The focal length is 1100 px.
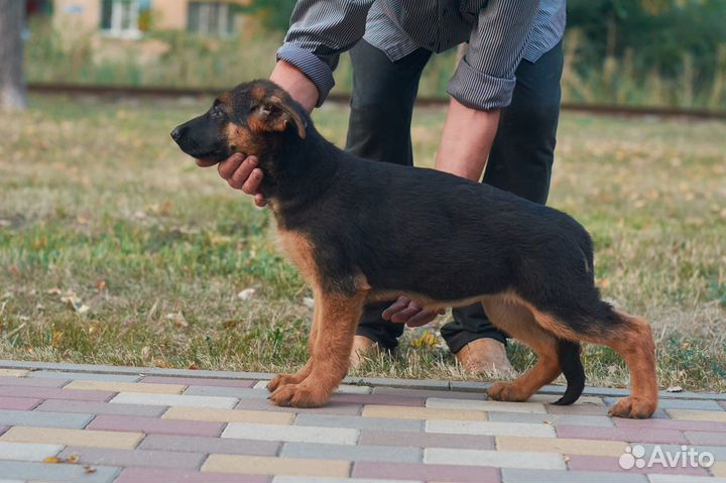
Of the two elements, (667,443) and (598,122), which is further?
(598,122)

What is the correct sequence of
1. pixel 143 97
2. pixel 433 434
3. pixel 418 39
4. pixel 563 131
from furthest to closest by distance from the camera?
pixel 143 97 > pixel 563 131 > pixel 418 39 > pixel 433 434

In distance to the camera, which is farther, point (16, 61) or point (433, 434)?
point (16, 61)

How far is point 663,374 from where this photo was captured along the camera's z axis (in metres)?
4.59

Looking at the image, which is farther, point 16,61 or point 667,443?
point 16,61

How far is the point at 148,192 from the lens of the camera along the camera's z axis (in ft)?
30.9

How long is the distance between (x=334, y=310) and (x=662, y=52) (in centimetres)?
2577

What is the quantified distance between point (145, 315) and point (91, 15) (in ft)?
124

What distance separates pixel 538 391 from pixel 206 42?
24251 mm

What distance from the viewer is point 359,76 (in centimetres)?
505

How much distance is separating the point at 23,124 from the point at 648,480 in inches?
512

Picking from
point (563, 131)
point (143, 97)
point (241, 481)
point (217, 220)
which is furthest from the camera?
point (143, 97)

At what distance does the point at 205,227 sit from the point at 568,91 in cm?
1842

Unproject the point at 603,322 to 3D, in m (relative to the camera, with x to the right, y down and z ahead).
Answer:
(0.87, 0.29, 3.98)

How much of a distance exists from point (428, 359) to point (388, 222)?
41.0 inches

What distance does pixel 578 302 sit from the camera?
3971 mm

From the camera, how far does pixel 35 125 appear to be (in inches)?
585

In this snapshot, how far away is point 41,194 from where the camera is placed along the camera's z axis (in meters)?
8.84

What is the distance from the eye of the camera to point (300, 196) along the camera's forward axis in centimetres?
407

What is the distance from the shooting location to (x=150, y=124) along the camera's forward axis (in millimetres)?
15859

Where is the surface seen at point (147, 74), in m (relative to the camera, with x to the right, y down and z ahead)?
(-5.02, -3.90, 25.73)

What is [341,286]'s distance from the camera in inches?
157

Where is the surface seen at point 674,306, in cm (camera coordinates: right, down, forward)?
(163, 34, 580)
